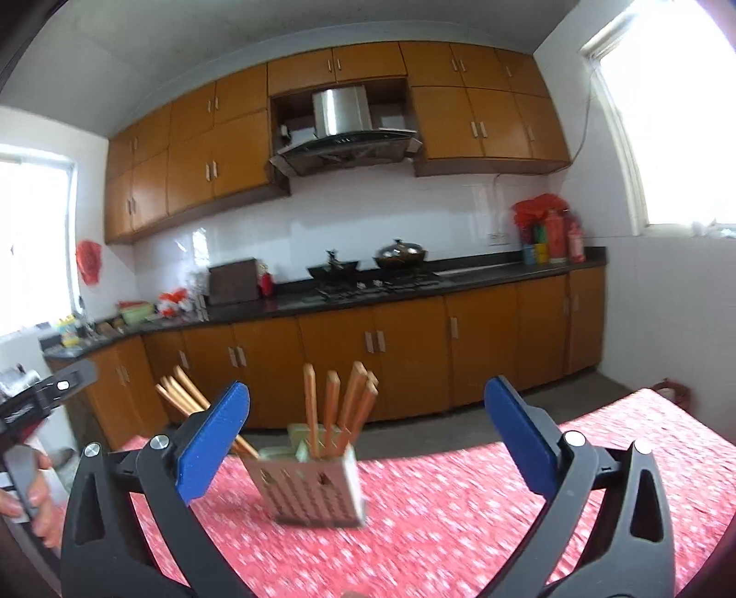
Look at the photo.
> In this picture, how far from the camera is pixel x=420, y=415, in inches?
about 60.5 in
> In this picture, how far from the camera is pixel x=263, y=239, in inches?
about 75.4 in
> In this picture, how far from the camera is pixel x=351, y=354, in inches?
about 56.4 in
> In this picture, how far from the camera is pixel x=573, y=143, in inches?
about 53.1 in
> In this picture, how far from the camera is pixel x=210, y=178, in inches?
about 58.6 in
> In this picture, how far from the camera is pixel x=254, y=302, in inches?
about 70.2 in
